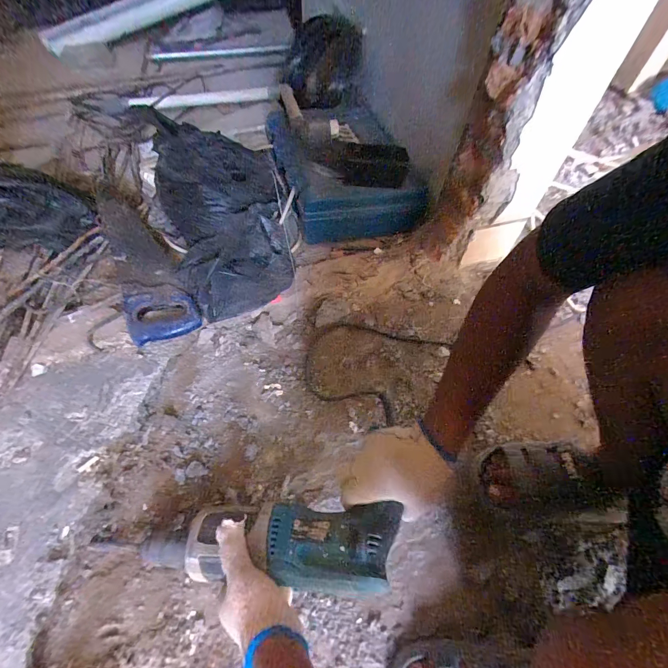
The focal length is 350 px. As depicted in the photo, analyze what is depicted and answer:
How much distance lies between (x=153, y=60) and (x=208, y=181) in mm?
1280

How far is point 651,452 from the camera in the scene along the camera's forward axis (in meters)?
0.33

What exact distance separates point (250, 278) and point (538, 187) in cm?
59.6

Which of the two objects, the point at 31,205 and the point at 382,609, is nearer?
the point at 382,609

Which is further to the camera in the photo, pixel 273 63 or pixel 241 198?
pixel 273 63

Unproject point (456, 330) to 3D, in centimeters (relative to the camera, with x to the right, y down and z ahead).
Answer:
(26.0, -0.8, 73.5)

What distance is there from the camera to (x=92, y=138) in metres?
1.13

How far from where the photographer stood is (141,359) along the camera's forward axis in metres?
0.65

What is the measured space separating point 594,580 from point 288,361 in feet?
1.92

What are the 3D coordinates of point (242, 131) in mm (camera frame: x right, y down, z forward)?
(-303, -673, 1147)

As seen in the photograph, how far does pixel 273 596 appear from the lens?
37.4 centimetres

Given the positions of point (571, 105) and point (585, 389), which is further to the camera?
point (585, 389)

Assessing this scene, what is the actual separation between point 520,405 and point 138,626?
27.00 inches

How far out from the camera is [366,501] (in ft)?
1.41

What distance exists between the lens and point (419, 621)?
1.549ft

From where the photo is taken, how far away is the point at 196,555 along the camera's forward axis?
17.04 inches

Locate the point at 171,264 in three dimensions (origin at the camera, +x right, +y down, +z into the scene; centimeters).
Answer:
(-34.5, -14.8, 73.3)

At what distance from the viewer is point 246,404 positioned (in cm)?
63.6

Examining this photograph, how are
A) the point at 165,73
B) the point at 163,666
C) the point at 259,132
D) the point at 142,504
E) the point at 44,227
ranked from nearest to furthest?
1. the point at 163,666
2. the point at 142,504
3. the point at 44,227
4. the point at 259,132
5. the point at 165,73

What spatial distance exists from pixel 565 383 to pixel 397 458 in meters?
0.45

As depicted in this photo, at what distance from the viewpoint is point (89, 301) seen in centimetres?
72.0

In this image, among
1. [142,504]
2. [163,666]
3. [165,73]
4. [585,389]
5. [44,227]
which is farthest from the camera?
[165,73]

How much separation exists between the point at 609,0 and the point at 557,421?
611 millimetres
